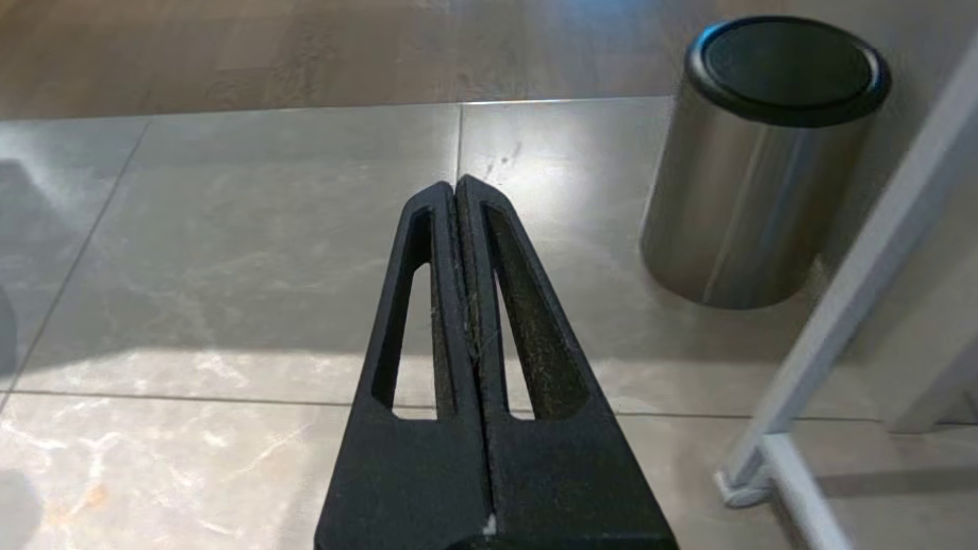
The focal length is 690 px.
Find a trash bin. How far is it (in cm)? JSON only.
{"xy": [783, 90], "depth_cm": 71.2}
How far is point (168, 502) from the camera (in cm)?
79.4
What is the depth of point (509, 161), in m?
1.101
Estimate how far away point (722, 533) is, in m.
0.705
